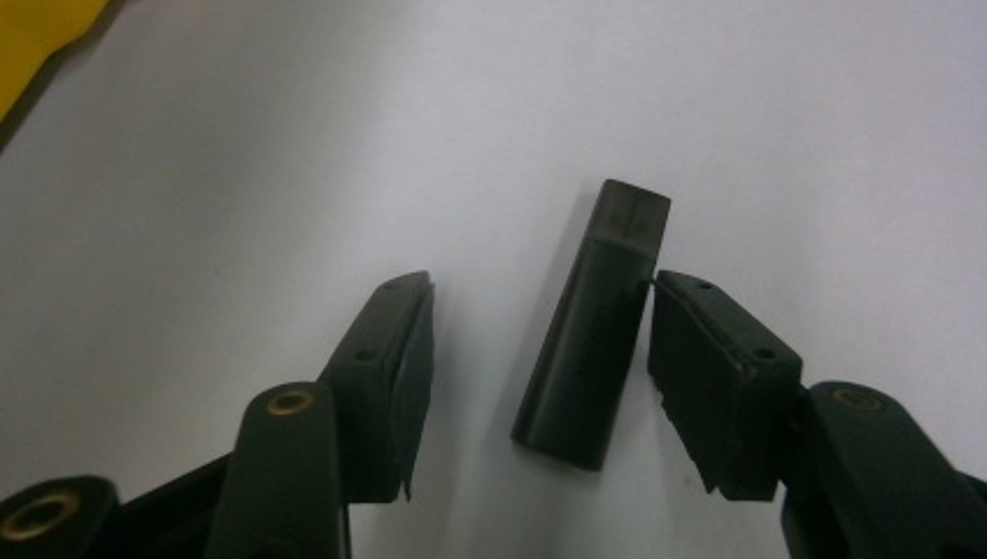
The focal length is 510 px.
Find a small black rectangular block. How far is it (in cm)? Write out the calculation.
Position in the image: (594, 338)
Edge pixels: (554, 458), (632, 187)
Apparent size = sqrt((632 - 554)^2 + (458 - 187)^2) = 282 px
True size ≈ 6.1 cm
Depth = focal length * true size / apparent size = 510 * 6.1 / 282 = 11.0 cm
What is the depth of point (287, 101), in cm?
12.6
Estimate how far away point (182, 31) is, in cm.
13.0
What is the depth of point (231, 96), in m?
0.125
